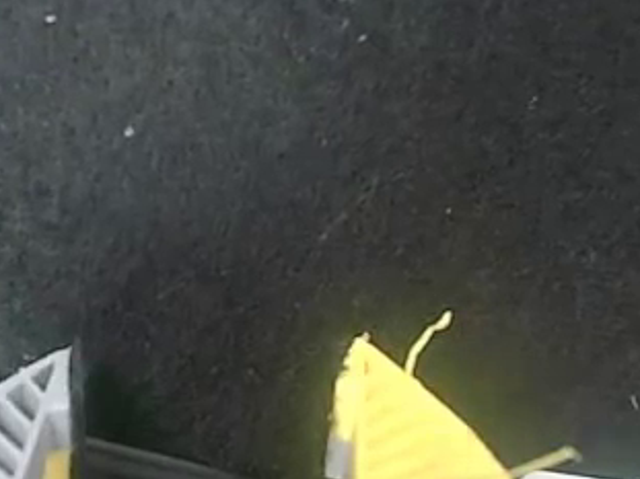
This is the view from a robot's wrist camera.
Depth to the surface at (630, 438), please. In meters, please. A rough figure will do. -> 0.15 meters.
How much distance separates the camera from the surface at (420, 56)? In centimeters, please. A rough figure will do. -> 13 centimeters.
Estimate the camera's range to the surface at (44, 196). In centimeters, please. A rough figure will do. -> 12 centimeters.
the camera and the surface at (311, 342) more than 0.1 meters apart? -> Yep.
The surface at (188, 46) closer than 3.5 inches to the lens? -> Nope.
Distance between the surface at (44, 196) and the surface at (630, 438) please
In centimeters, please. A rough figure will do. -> 9 centimeters.
